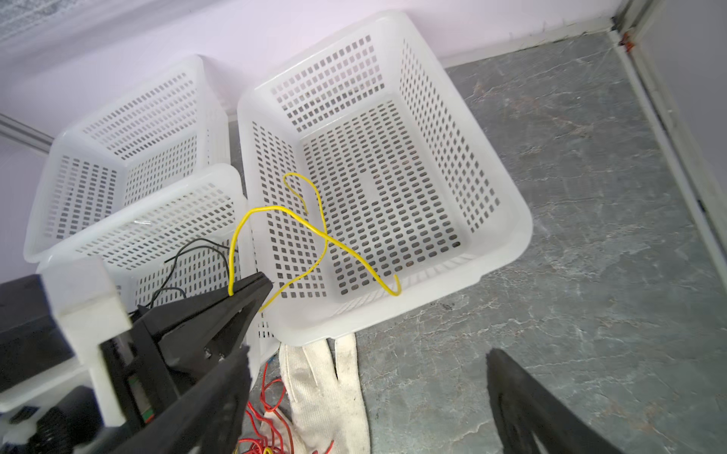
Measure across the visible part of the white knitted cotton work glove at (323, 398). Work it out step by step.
Actual span ≈ 8.5 cm
Endpoints: (290, 404), (361, 393)
Span in the image = √((361 - 290)² + (404 - 393)²) = 72 px
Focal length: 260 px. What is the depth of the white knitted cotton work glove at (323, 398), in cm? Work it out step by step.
Depth = focal length × actual span / span in the image = 260 × 8.5 / 72 = 30.7 cm
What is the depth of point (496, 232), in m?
0.248
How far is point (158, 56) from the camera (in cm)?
44.4
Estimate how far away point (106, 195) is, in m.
0.518
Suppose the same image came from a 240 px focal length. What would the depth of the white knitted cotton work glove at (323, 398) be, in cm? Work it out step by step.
Depth = focal length × actual span / span in the image = 240 × 8.5 / 72 = 28.3 cm
